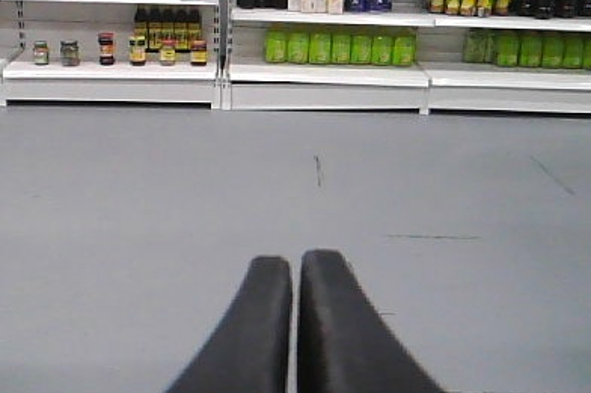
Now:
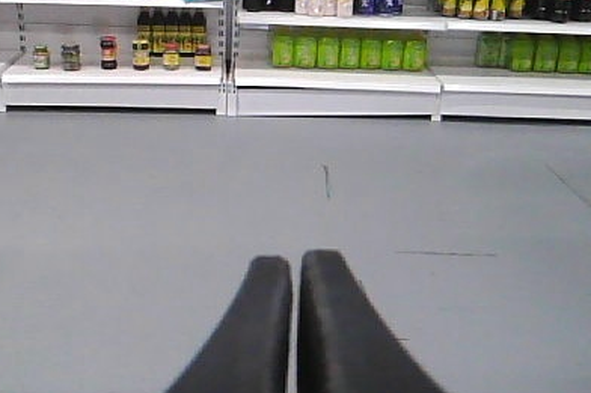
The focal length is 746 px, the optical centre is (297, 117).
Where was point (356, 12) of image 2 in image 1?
[347, 9]
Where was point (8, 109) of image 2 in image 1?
[8, 103]
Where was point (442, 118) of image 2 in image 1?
[430, 111]
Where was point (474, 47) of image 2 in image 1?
[461, 43]
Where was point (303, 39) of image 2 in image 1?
[296, 36]
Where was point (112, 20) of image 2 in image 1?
[110, 17]
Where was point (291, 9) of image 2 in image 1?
[284, 6]
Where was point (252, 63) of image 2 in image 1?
[246, 59]
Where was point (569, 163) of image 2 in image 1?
[551, 153]
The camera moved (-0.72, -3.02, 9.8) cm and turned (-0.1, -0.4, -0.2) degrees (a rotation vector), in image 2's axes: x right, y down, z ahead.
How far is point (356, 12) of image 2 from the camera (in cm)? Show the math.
Match in image 1: (347, 9)
Lens distortion: small
Without the rotation = (347, 9) rotated by (0.1, 0.4, 0.2) degrees = (353, 8)
Disparity in y = 8 − 12 = -4 px, too small to triangulate
Estimated depth ≈ 314.5 cm
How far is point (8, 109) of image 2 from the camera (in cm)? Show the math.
Match in image 1: (8, 103)
Lens distortion: small
Without the rotation = (8, 103) rotated by (0.1, 0.4, 0.2) degrees = (14, 101)
Disparity in y = 101 − 109 = -8 px, too small to triangulate
Estimated depth ≈ 300.0 cm
